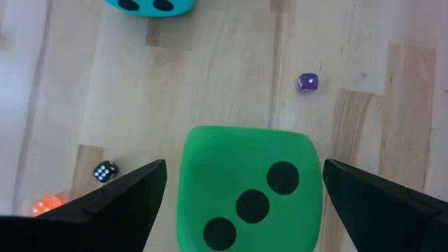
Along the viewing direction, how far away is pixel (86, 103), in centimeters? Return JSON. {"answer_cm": 19.9}
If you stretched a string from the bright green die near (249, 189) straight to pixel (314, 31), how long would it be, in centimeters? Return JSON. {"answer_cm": 16.3}
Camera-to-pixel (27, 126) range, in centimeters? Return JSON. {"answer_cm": 19.8}
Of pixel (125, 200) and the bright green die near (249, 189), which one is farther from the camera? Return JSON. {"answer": "bright green die near (249, 189)"}
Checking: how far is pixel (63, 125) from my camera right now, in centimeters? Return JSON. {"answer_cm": 19.8}
